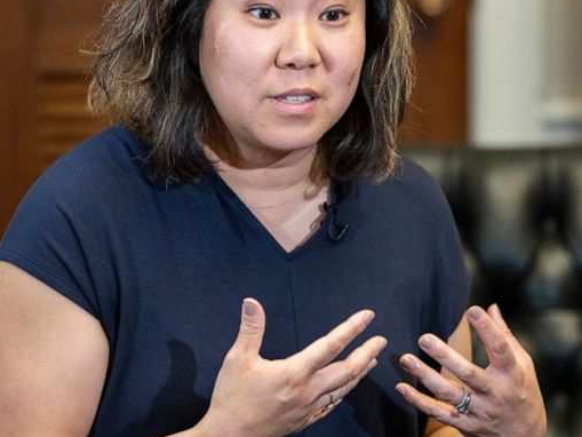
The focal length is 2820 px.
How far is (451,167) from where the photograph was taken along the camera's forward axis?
5123mm

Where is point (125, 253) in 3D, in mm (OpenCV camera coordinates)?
(-179, 38, 3051)

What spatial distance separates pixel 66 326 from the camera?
9.60 feet

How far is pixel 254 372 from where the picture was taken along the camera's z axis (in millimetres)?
2665

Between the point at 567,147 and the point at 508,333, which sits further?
the point at 567,147

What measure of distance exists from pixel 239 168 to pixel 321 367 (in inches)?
24.5

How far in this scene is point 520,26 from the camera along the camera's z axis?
6922mm

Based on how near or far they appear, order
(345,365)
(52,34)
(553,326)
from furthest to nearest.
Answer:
(52,34) → (553,326) → (345,365)

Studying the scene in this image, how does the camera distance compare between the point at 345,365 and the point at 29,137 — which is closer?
the point at 345,365

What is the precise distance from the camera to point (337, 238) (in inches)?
130

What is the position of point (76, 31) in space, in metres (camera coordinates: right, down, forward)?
(-0.53, -0.46, 6.89)

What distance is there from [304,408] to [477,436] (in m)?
0.40

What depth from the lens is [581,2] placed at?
6886 millimetres

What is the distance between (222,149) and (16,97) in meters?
3.69

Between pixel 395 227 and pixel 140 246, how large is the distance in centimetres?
45

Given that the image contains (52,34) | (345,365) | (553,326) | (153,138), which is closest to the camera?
(345,365)

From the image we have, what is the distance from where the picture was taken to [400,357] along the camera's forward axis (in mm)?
3170

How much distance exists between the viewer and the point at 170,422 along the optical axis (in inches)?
120

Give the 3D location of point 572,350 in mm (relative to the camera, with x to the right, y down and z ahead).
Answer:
(502, 236, 5031)

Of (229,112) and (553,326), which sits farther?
(553,326)

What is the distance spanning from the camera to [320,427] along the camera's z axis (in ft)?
10.5

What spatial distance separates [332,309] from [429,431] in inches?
16.7

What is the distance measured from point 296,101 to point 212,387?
0.33m
